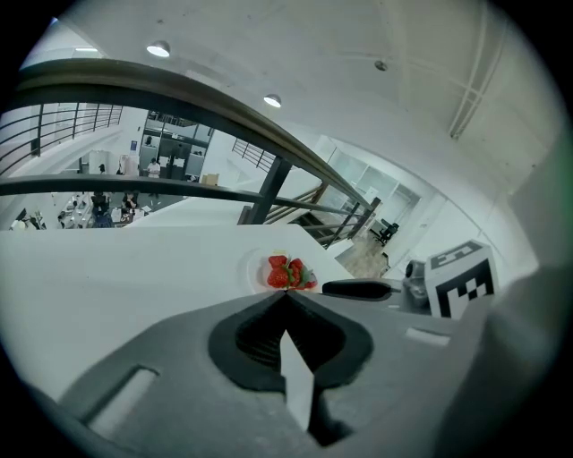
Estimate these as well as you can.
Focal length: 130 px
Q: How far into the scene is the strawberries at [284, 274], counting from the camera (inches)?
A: It's 8.8in away.
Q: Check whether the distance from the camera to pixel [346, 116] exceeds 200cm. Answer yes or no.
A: yes
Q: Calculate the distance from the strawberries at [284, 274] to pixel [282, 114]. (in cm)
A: Roughly 603.6cm.
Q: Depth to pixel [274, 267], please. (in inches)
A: 9.6in from the camera.
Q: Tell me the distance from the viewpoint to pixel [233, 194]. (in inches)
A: Approximately 15.3in.
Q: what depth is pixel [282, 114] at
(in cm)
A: 432.5cm from the camera.
